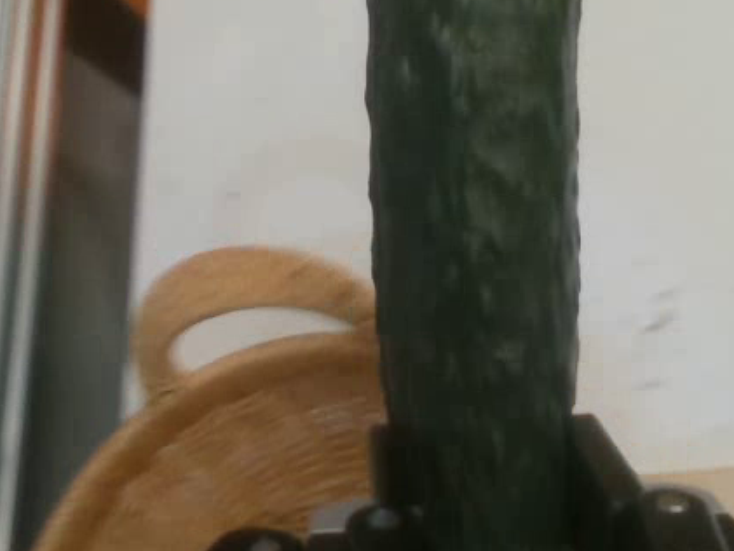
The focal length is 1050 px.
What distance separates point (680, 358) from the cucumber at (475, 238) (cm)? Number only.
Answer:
28.7
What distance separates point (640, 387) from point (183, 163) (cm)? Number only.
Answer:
27.0
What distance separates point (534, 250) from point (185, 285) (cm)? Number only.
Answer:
21.4
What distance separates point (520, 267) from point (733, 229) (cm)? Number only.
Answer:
29.8
